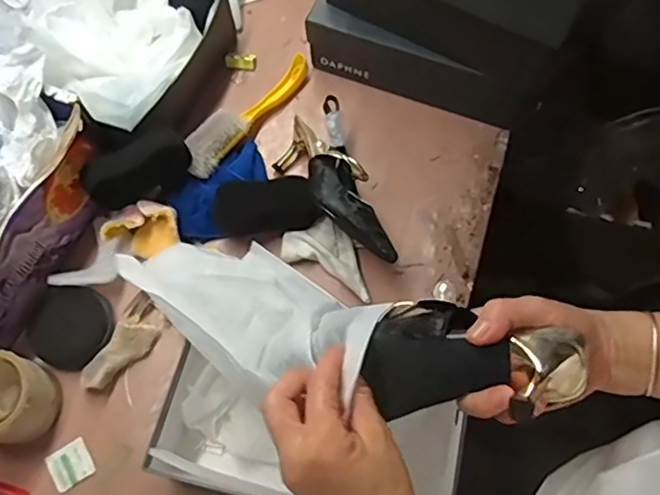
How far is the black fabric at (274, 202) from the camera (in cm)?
73.1
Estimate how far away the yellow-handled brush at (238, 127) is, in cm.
79.2
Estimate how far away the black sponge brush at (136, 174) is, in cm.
71.2
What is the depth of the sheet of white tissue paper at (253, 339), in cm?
49.9
